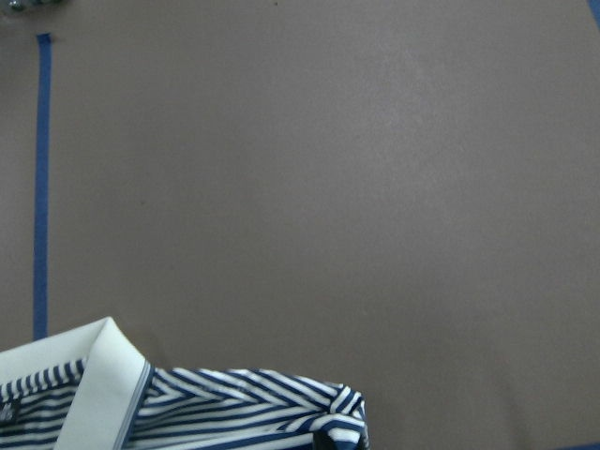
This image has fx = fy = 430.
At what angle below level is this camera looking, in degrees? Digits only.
72
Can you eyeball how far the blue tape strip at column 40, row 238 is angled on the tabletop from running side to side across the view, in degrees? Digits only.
80
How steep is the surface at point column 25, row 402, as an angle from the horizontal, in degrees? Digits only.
7
